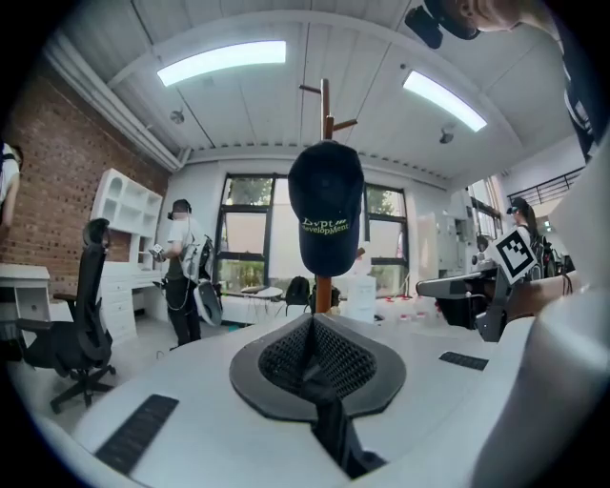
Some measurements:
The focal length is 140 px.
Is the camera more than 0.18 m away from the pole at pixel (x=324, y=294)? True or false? True
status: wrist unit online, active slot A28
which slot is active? The active slot is A28.
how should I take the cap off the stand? Grip it gently by the brim or fabric and lift it clear of the peg without tipping the stand.
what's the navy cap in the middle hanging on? a wooden stand
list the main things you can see navy cap, wooden stand, office chair, white shelves, windows, ceiling lights, people
